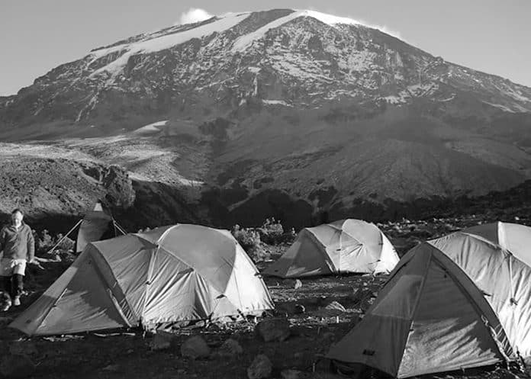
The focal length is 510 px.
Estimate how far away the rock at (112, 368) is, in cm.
749.2
